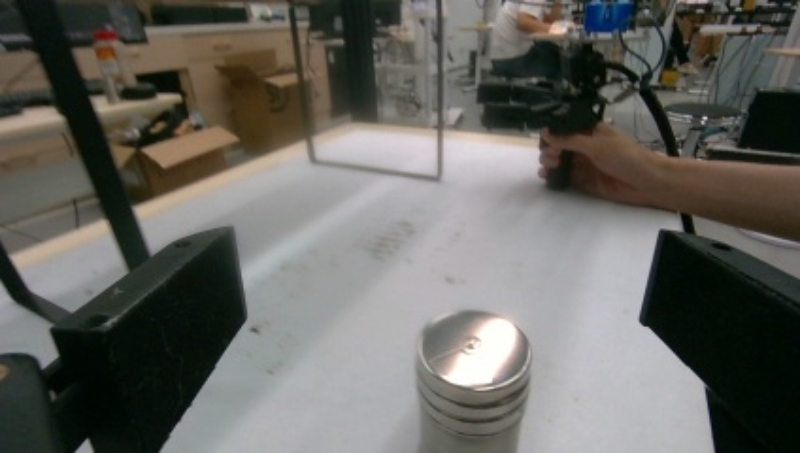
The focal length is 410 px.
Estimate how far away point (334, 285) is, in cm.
31.6
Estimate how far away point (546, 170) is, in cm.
46.5
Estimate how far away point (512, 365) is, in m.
0.142
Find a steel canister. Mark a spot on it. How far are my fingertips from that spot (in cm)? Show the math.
Where the fingertips would meet: pixel (435, 254), depth ≈ 11.4 cm
Steel canister: pixel (474, 346), depth ≈ 15.0 cm
Forward = object depth - fingertip depth = 15.0 - 11.4 = 3.6 cm
Right of the fingertips ≈ 1.7 cm
Down from the fingertips ≈ 3.6 cm
Distance = √(forward² + right² + down²) = √(3.6² + 1.7² + 3.6²) = 5.4 cm
